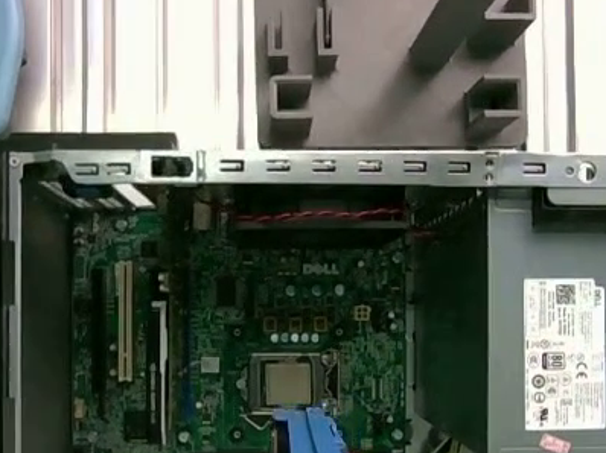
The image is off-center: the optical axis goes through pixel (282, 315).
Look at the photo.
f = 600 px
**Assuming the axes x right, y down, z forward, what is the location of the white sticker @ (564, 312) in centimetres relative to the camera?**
[14.5, -0.2, 30.7]

